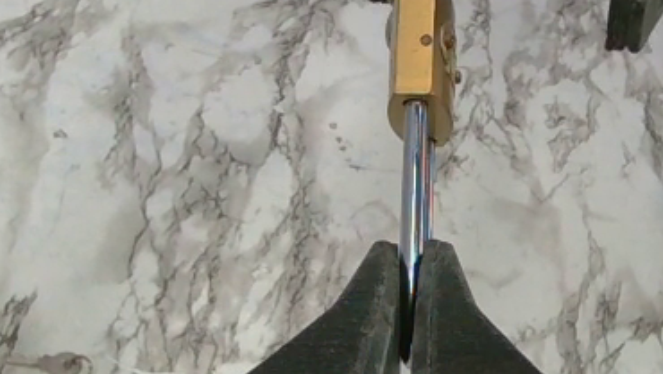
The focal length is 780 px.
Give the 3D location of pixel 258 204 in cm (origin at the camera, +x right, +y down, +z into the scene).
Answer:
(-4.2, 1.1, 48.5)

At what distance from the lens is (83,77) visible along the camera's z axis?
513 mm

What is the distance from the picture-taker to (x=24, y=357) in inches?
16.16

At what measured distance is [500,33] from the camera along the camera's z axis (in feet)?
2.02

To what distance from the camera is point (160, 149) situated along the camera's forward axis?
0.49m

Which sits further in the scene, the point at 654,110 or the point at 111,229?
the point at 654,110

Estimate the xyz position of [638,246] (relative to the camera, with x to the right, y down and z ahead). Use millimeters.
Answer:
(216, 42, 522)

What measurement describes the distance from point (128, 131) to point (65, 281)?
0.10 m

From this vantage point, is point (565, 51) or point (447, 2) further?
point (565, 51)

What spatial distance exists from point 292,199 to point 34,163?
0.15 meters

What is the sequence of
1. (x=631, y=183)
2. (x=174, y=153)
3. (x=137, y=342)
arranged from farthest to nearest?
(x=631, y=183), (x=174, y=153), (x=137, y=342)

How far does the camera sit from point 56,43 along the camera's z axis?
523 mm

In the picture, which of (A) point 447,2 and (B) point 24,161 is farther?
(B) point 24,161

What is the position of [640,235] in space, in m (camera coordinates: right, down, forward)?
(0.220, 0.035, 0.529)

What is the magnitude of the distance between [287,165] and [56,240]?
140mm

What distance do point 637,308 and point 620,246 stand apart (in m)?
0.05

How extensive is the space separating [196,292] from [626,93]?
0.38m

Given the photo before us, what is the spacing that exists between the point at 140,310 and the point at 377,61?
24.8cm

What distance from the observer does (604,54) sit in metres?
0.63

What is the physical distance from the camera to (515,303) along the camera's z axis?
478mm

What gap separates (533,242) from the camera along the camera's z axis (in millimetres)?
507

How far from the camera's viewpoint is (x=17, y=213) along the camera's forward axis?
1.485ft

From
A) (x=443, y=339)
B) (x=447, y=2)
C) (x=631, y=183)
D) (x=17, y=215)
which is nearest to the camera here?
(x=443, y=339)
